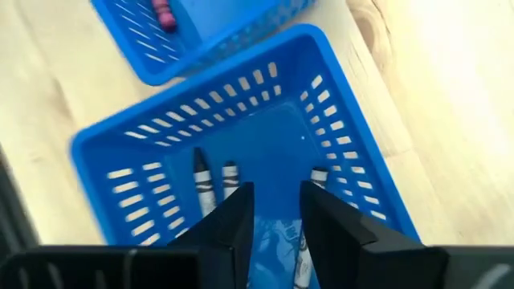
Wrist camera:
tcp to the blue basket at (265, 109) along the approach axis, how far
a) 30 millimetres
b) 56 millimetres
b) 56 millimetres
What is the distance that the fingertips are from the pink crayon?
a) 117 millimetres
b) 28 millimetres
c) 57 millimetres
a) 117 millimetres
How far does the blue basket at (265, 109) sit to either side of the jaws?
Left by 5 millimetres.
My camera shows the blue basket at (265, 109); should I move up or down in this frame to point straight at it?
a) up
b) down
a) up
